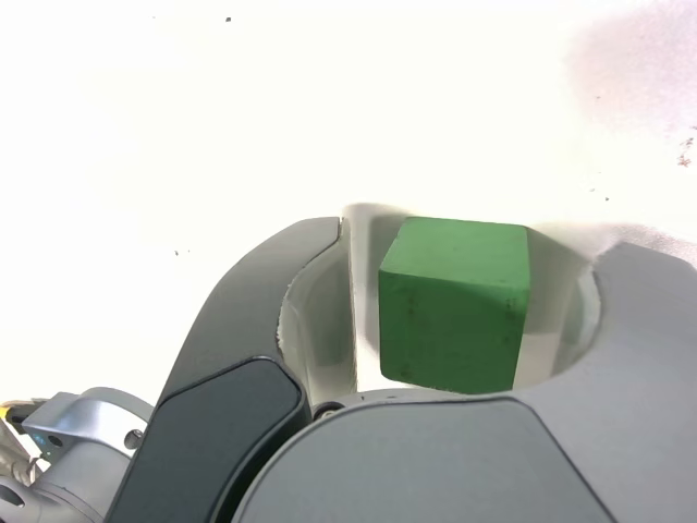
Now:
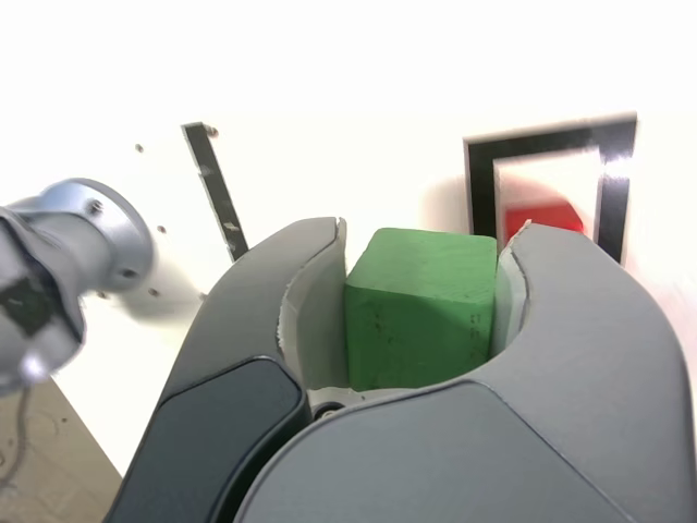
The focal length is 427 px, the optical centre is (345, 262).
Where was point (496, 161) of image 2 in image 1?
out of view
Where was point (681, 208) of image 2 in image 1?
out of view
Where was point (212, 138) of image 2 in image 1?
hidden
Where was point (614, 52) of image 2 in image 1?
out of view
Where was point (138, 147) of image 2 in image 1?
hidden
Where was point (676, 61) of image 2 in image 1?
out of view
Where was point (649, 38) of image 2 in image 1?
out of view
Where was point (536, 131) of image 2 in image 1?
out of view
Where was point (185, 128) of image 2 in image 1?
hidden
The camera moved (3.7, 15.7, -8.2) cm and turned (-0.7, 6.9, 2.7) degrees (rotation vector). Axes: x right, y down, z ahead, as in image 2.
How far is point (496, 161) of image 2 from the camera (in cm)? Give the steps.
Same point in image 1: out of view, so can't triangulate
Depth by eye ≈ 27.0 cm
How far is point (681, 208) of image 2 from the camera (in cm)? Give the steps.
Same point in image 1: out of view, so can't triangulate
Depth by eye ≈ 26.1 cm
